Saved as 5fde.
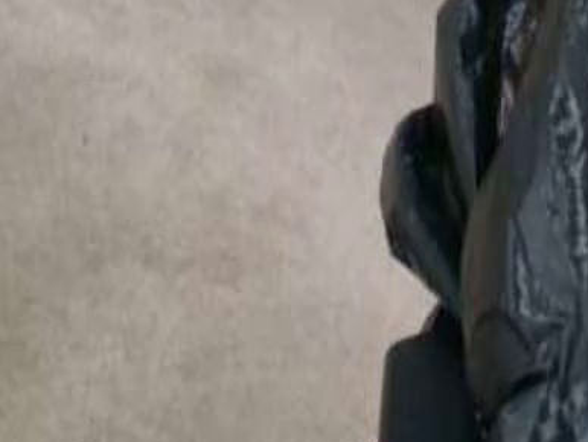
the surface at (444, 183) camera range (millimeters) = 147
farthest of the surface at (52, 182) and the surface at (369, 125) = surface at (369, 125)
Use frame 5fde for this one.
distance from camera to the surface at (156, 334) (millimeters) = 792
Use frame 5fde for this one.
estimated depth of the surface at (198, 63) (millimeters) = 1169
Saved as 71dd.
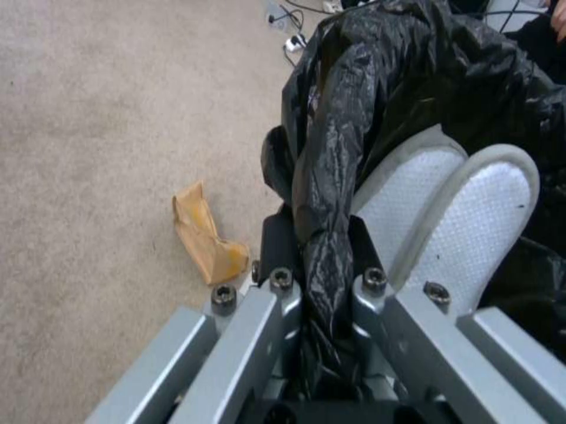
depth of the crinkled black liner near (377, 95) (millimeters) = 126
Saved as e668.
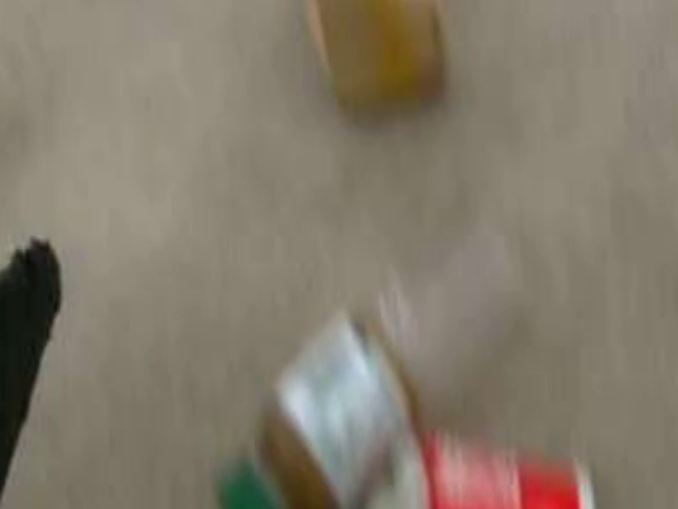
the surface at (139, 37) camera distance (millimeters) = 649
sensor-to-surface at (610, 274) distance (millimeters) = 443
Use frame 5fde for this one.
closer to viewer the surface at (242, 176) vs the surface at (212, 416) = surface at (212, 416)
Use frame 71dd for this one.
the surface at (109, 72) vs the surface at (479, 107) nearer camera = surface at (479, 107)
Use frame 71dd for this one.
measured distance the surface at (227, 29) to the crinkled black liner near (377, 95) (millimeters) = 1508
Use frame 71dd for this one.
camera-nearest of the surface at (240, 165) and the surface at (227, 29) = surface at (240, 165)
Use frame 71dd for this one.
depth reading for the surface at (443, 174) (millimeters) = 180
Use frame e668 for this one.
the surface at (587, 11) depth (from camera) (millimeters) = 557
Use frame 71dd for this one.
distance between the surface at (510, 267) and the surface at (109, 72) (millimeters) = 1009
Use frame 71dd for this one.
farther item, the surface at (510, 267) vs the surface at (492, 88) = surface at (510, 267)
